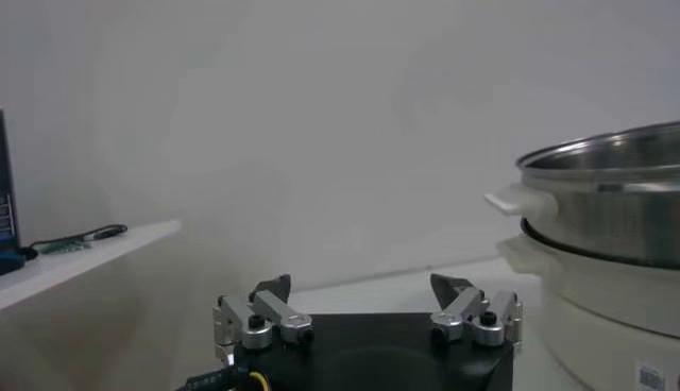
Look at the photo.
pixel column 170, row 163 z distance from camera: 27.2 inches
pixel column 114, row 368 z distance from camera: 31.5 inches
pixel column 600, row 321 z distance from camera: 11.7 inches
